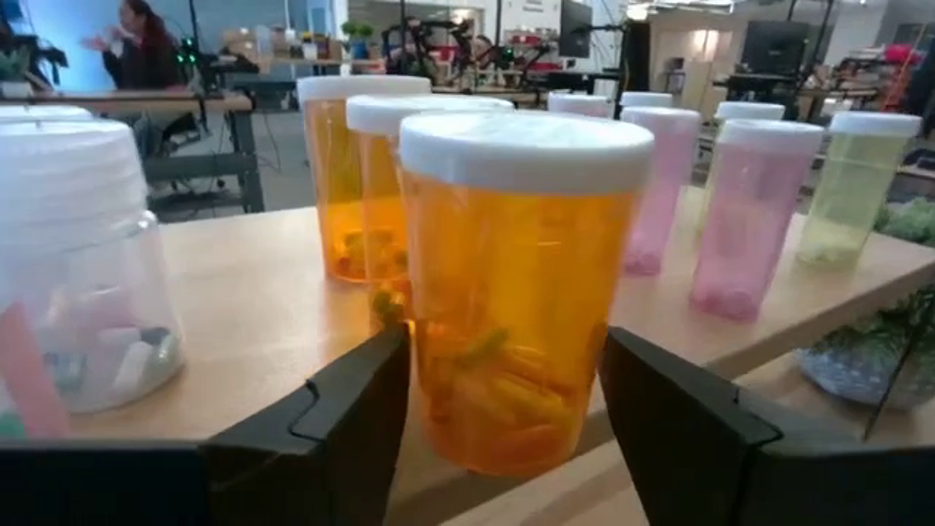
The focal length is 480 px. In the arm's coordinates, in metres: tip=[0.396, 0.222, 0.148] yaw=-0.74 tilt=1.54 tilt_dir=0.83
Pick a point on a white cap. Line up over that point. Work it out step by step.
White cap: pixel (528, 152)
Where the gripper would land: (514, 349)
Error right in the image ≈ -0.003 m
Error up in the image ≈ -0.023 m (measured parallel to the ground, though from here the point appears above the landing spot)
Image right, in the arm's axes = (cos(yaw), sin(yaw)) = (cos(-0.74), sin(-0.74)) = (0.738, -0.674)
Image up, in the arm's axes = (-sin(yaw), cos(yaw)) = (0.674, 0.738)
Move = error right · image right + error up · image up = -0.003 · (0.738, -0.674) + (-0.023) · (0.674, 0.738) = (-0.018, -0.015) m
Target = tip + move = (0.396, 0.222) + (-0.018, -0.015) = (0.378, 0.207) m
Distance to move = √((-0.018)² + (-0.015)²) = 0.023 m
Lined up to begin with (within 0.02 m)? 0.023 ≥ 0.02, so no
